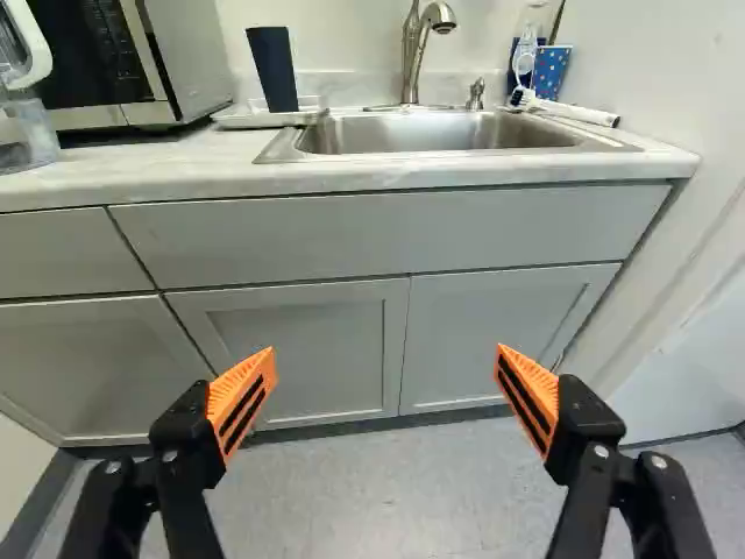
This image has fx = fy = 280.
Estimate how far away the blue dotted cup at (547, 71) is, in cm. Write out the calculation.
True span: about 8.6 cm
Edge pixels: (534, 69), (565, 74)
Span in pixels = sqrt((565 - 534)^2 + (74 - 69)^2) = 31 px
Depth = focal length * true span / span in pixels = 280 * 8.6 / 31 = 77.7 cm
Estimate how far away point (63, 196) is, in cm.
36.8
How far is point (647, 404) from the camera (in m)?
0.707
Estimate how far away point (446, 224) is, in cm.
47.5
